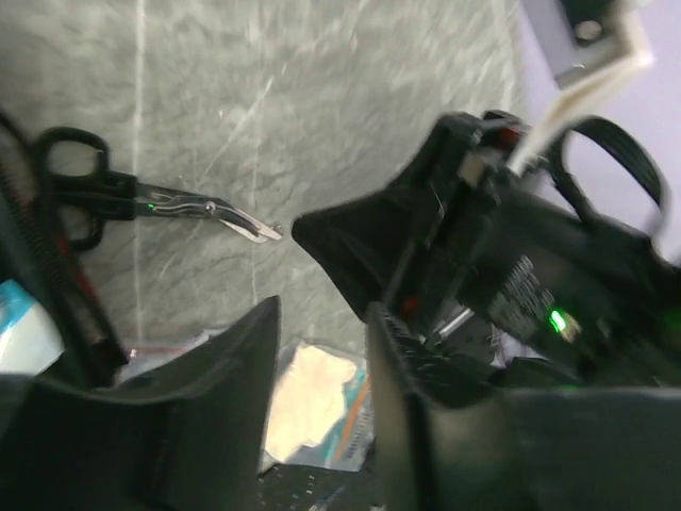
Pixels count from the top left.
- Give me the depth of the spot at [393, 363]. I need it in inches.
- Depth: 3.5 in.
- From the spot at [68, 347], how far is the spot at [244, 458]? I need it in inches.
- Approximately 5.2 in.
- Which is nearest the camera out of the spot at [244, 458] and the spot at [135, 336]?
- That would be the spot at [244, 458].
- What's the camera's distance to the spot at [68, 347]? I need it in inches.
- Maybe 7.1 in.
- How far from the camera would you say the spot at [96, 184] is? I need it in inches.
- It's about 8.7 in away.
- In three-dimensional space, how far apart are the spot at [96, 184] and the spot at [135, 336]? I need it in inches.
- Looks like 3.5 in.
